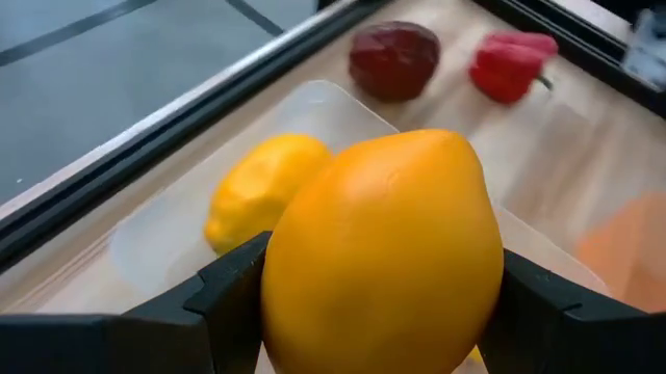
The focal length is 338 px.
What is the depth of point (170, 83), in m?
1.36
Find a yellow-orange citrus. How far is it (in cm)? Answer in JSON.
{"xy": [385, 250], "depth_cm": 6.7}
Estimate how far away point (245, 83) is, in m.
0.31
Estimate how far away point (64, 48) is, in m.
1.35
